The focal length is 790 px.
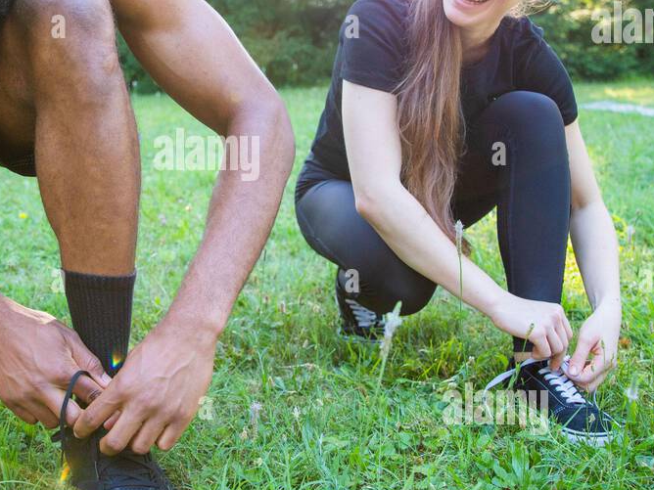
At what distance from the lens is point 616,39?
14184mm

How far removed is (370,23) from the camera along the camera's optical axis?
2.32 m

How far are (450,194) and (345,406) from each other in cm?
72

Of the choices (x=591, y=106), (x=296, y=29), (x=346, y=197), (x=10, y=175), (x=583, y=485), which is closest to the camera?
(x=583, y=485)

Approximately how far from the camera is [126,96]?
1758 millimetres

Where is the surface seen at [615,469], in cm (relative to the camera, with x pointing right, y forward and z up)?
(59, 179, -46)

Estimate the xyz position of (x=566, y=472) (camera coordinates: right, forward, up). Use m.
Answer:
(0.50, 1.83, -0.49)

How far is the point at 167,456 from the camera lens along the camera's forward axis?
6.10 feet

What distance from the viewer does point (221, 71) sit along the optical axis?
1920 millimetres

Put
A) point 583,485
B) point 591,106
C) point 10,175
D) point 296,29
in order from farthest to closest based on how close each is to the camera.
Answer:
point 296,29
point 591,106
point 10,175
point 583,485

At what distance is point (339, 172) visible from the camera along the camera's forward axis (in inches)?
104

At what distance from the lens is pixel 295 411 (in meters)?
2.06

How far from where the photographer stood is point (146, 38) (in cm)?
194

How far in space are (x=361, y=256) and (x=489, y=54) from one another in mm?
742

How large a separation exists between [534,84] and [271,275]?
1282 millimetres

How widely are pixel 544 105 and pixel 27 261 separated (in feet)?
7.44

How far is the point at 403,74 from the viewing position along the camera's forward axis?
7.58 ft

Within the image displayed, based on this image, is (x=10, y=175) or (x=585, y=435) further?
(x=10, y=175)

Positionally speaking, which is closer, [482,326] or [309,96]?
[482,326]

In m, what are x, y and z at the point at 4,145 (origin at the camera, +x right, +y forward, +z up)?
(-0.90, 2.11, 0.28)

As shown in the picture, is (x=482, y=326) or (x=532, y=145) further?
(x=482, y=326)

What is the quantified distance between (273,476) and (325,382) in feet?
1.78

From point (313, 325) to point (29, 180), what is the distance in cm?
365
